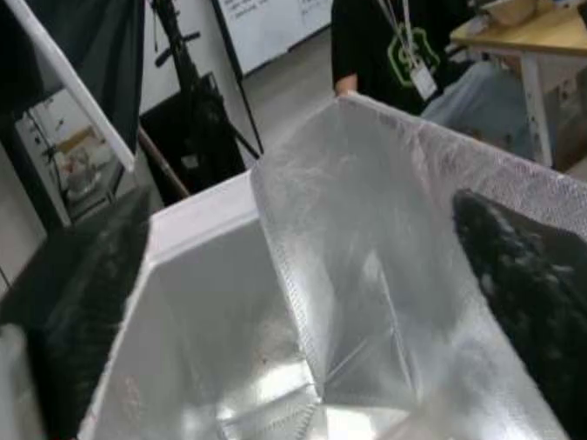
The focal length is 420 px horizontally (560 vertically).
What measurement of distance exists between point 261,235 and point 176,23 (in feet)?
5.130

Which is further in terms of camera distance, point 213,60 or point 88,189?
point 213,60

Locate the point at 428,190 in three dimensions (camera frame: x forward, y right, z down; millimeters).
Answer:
(286, 89, -15)

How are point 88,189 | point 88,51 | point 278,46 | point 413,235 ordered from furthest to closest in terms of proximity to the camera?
point 278,46
point 88,189
point 88,51
point 413,235

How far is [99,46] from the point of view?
1071 millimetres

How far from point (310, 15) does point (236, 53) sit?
44.2 cm

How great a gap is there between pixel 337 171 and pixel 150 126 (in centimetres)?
235.8

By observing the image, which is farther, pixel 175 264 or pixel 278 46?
pixel 278 46

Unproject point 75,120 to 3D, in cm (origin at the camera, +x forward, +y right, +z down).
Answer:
(224.1, -122.0, -41.6)

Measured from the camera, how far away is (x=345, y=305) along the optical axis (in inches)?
14.37

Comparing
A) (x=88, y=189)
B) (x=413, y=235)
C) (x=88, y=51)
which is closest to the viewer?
(x=413, y=235)

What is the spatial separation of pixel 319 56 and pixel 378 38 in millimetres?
1075

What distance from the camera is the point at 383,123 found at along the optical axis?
1.021 feet

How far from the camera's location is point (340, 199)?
34.8 cm

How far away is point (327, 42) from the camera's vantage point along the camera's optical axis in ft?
8.490

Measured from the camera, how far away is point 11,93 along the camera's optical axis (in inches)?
38.65

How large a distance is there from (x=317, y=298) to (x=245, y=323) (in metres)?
0.064

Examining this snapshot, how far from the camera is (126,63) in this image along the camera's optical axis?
3.665 feet

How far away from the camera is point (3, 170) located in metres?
1.071

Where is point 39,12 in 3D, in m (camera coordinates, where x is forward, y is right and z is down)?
(0.973, -0.629, -0.385)

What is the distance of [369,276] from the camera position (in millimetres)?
352

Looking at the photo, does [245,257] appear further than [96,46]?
No

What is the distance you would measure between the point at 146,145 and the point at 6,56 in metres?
1.453
